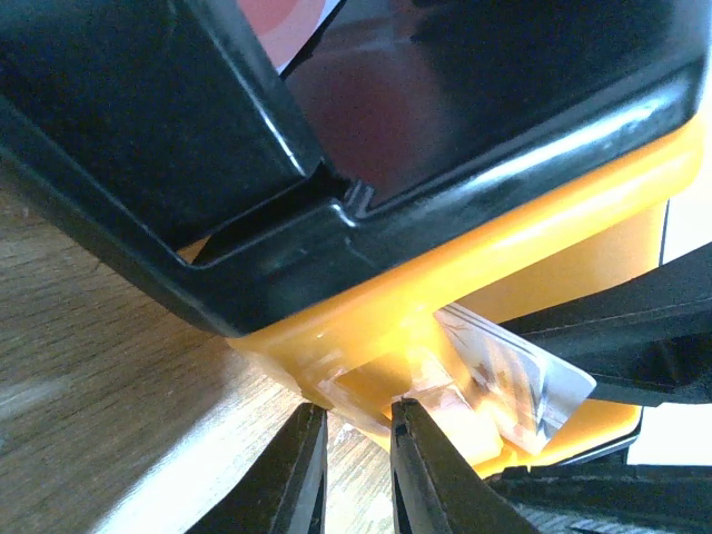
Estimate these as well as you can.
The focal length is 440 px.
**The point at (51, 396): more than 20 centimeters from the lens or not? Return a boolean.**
False

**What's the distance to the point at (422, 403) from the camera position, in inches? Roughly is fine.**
4 inches.

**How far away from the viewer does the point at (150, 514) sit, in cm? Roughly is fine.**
9 centimeters.

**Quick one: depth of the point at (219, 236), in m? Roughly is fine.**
0.05 meters.

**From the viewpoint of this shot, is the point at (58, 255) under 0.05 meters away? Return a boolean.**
False

